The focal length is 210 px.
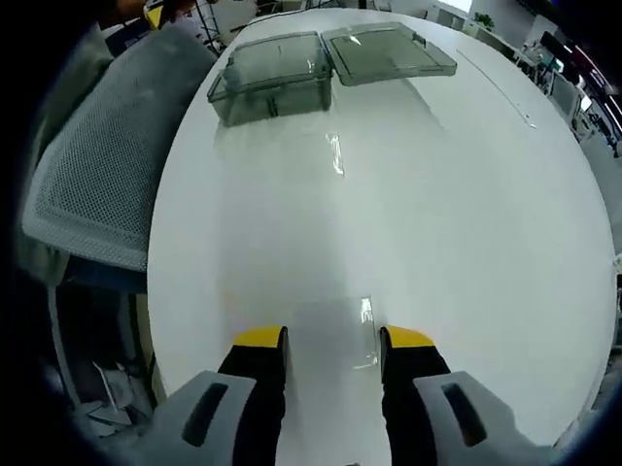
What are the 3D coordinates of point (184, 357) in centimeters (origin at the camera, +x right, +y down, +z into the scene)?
(-11.4, 9.7, 11.3)

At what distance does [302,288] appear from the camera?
131 millimetres

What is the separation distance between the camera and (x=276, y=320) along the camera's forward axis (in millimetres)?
124

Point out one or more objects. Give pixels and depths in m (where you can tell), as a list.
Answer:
- clear plastic compartment box (270, 85)
- broad white bench (456, 224): 0.142 m

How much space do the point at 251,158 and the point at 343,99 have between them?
4.65 inches

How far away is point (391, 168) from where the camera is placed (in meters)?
0.16

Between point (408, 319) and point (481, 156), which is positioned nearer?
point (408, 319)

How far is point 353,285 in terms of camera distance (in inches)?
5.15

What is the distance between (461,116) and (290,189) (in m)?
0.23

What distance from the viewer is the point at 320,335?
12.2 centimetres

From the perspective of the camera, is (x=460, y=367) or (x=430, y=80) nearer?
(x=460, y=367)

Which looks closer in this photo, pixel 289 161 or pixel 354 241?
pixel 354 241

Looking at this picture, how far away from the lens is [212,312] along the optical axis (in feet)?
0.41

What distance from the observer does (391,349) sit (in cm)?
7.8

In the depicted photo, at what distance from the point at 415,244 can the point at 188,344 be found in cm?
19.1

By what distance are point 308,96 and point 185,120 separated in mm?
176

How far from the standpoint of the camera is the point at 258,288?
0.13m

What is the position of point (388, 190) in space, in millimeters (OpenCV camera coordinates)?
(47, -35, 151)
